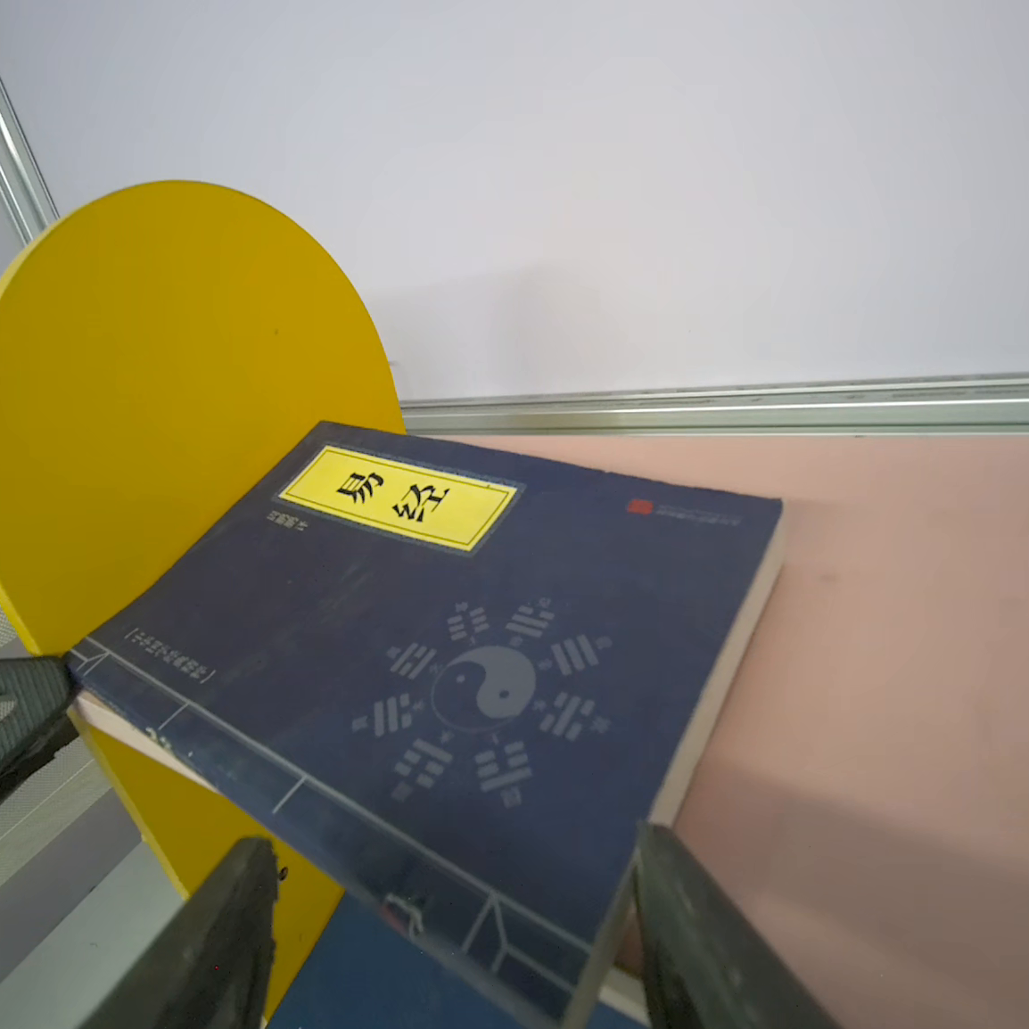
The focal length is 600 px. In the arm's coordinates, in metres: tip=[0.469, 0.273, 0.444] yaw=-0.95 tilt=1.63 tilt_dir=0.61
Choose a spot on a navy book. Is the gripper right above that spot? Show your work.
Navy book: pixel (435, 649)
Going straight down, the gripper lands at: (465, 940)
Offset right in the image ≈ -0.003 m
Offset up in the image ≈ 0.061 m
Image right, in the arm's axes = (cos(yaw), sin(yaw)) = (cos(-0.95), sin(-0.95)) = (0.582, -0.813)
Image up, in the arm's axes = (-sin(yaw), cos(yaw)) = (0.813, 0.582)
Move = offset right × image right + offset up × image up = -0.003 × (0.582, -0.813) + 0.061 × (0.813, 0.582) = (0.048, 0.038) m
Target = tip + move = (0.469, 0.273) + (0.048, 0.038) = (0.517, 0.311) m
Distance to move = √(0.048² + 0.038²) = 0.061 m
Lined up (within 0.02 m)? 0.061 ≥ 0.02, so no
